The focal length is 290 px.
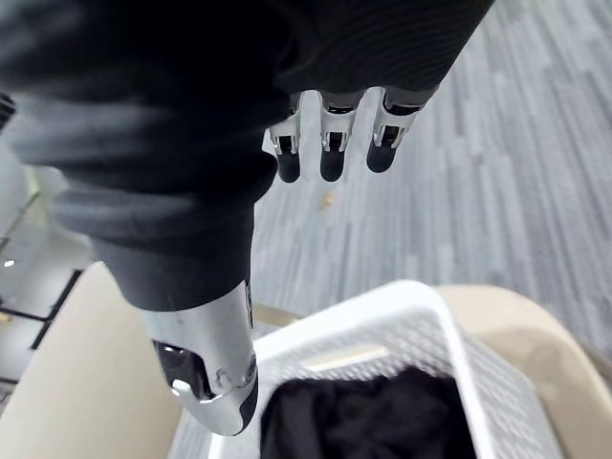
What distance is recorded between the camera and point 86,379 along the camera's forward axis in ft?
1.289

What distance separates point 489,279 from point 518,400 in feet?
1.944

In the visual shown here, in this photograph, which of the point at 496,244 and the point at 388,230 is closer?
the point at 496,244

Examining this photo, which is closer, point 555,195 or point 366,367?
point 366,367

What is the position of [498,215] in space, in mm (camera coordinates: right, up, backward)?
(515, 63, -744)

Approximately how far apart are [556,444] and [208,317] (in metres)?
0.266

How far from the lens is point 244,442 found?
0.303 meters

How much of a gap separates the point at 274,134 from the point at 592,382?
272mm

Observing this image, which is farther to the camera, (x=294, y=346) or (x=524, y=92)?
(x=524, y=92)

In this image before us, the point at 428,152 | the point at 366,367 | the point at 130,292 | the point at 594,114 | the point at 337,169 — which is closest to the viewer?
the point at 130,292

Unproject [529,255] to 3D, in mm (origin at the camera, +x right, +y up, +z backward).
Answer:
(517, -35, -648)

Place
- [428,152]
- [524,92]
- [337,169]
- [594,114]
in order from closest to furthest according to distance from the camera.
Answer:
[337,169]
[594,114]
[524,92]
[428,152]

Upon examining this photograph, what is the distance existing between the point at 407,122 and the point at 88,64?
127 millimetres

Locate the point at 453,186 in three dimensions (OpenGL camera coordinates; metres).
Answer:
(0.483, 0.165, -0.901)

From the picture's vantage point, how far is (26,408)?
36.5 centimetres

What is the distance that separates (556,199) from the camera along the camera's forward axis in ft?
2.127

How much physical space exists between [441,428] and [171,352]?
0.230 metres

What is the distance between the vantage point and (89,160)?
4.7 centimetres

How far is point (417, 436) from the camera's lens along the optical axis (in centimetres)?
21.6

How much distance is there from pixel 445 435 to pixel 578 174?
2.354 feet

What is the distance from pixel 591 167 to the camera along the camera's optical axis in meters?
0.612

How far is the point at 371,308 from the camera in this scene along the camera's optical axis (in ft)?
0.723

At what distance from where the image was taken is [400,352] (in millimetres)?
238
